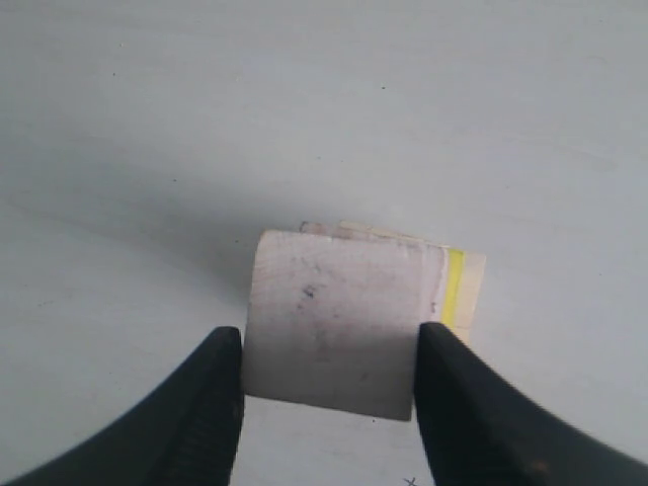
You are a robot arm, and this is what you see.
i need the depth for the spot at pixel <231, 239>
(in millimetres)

383 mm

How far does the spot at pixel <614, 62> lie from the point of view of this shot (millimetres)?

327 mm

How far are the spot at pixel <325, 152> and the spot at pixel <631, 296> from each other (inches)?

8.6 in

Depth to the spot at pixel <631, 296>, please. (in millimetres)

301 mm

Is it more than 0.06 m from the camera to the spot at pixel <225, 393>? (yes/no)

yes

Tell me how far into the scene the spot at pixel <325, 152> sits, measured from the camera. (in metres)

0.373 m

